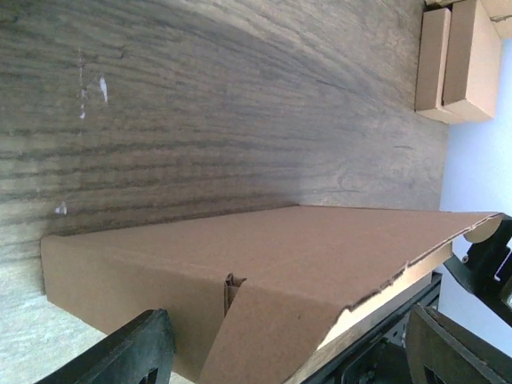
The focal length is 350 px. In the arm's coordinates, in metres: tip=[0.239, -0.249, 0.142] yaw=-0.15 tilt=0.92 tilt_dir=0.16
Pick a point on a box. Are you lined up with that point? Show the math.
Box: at (255, 287)
Where the gripper would land if it went straight down: (93, 243)
Error right in the image ≈ -0.008 m, ignoring height (the point only appears right of the landing spot because of the viewpoint)
Error up in the image ≈ 0.014 m, ignoring height (the point only appears below the landing spot because of the viewpoint)
Image right, in the arm's axes = (cos(yaw), sin(yaw)) = (cos(-0.15), sin(-0.15)) = (0.989, -0.149)
Image up, in the arm's axes = (-sin(yaw), cos(yaw)) = (0.149, 0.989)
Move = error right × image right + error up × image up = -0.008 × (0.989, -0.149) + 0.014 × (0.149, 0.989) = (-0.006, 0.015) m
New position = tip + move = (0.239, -0.249) + (-0.006, 0.015) = (0.233, -0.234) m
Distance to move = √((-0.006)² + 0.015²) = 0.016 m
Lined up (within 0.02 m)? 0.016 < 0.02, so yes
